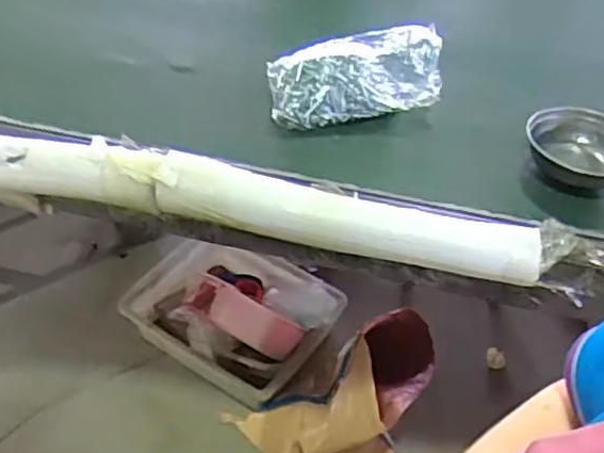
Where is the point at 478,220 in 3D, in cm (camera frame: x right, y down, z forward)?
(22.8, -0.8, 86.7)

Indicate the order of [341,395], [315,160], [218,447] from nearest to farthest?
1. [315,160]
2. [341,395]
3. [218,447]

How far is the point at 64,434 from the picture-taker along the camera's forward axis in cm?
165.4

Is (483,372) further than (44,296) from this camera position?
No

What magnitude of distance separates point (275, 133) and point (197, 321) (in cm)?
83.9

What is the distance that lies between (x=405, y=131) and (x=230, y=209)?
0.327 m

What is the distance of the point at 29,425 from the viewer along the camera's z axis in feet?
5.418

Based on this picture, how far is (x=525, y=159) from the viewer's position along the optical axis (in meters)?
1.064

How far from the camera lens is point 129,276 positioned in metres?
2.144

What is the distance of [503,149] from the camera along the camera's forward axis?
1.063 meters

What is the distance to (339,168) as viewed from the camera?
1059 millimetres

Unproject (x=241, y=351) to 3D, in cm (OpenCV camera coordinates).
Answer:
(-15.2, 31.3, 171.9)

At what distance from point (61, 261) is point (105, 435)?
1.958ft

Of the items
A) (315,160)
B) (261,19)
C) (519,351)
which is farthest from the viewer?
(519,351)

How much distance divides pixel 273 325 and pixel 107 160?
0.876 m

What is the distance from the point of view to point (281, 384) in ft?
5.431

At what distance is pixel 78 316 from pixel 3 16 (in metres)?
1.123

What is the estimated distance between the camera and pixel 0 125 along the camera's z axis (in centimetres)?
99.5

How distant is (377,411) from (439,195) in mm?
466

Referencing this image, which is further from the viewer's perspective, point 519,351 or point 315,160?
point 519,351

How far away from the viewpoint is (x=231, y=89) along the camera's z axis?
46.92 inches

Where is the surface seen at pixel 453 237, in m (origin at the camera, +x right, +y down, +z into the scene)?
(0.188, 0.013, 0.838)

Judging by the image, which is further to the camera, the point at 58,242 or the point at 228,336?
the point at 58,242
